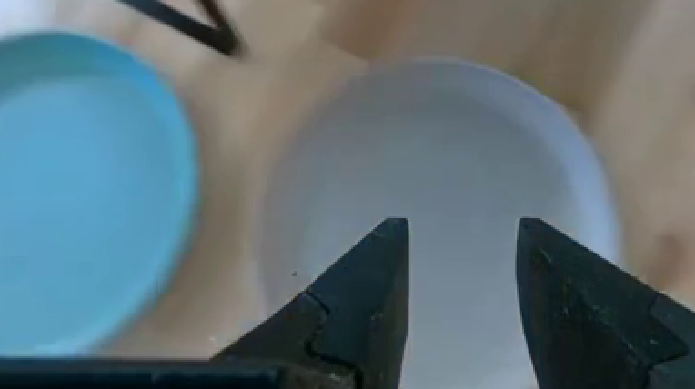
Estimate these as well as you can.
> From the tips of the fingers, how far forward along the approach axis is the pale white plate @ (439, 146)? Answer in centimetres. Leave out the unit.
21.9
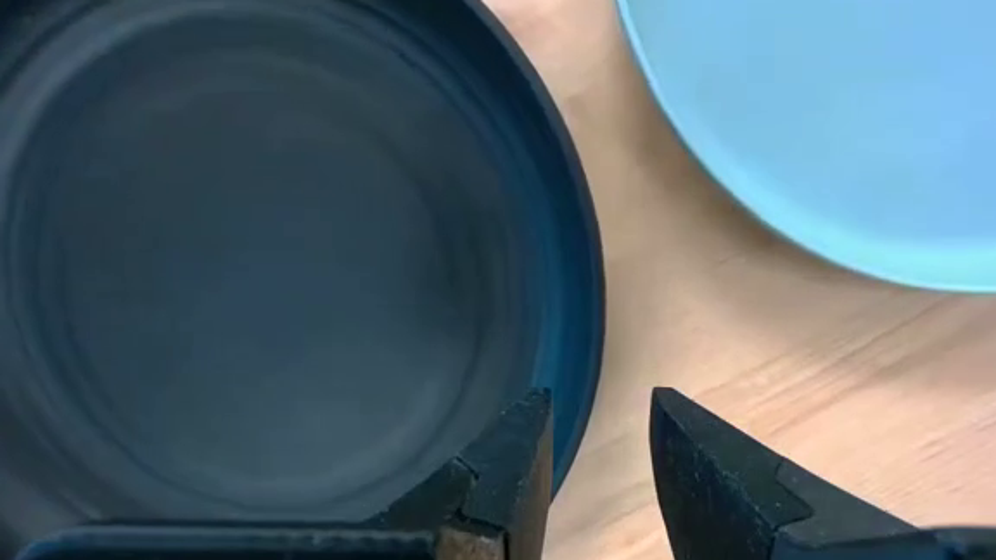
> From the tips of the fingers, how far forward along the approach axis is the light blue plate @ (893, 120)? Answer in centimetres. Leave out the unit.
5.7
